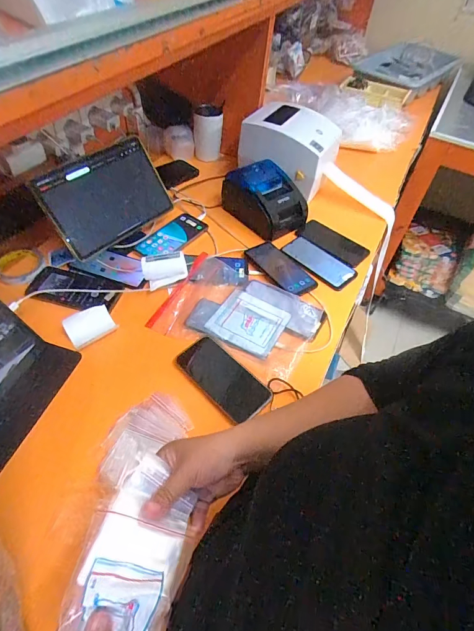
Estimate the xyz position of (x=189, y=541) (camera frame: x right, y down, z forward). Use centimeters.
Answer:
(-4.5, 21.6, 34.4)

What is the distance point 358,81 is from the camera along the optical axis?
1.339 metres

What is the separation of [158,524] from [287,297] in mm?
465

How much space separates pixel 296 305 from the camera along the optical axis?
2.252 feet

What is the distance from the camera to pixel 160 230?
0.826 metres

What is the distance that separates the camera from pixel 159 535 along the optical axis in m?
0.335

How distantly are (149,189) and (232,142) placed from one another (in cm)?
38.9

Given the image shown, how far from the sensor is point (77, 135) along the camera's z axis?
877 mm

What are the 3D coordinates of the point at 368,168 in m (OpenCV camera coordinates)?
(0.462, -0.514, 1.262)

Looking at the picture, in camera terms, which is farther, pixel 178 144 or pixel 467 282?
pixel 467 282

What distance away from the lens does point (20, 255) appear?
75.5cm

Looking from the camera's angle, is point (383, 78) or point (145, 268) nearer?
point (145, 268)

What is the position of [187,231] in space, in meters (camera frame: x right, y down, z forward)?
(-0.115, -0.197, 0.843)

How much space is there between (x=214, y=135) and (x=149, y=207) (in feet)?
1.214

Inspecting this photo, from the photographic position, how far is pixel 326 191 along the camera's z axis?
0.907 m

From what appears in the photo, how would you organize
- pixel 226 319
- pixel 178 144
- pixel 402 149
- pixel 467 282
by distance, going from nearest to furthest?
pixel 226 319 → pixel 178 144 → pixel 402 149 → pixel 467 282

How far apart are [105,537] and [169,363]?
353 millimetres

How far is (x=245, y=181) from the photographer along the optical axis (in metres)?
0.806

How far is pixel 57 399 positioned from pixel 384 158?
4.008ft

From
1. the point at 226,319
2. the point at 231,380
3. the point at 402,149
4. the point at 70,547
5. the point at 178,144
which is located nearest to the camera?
the point at 70,547

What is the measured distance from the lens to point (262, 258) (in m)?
0.781

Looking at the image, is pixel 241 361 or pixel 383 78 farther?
pixel 383 78

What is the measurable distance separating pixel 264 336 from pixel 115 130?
0.702 meters
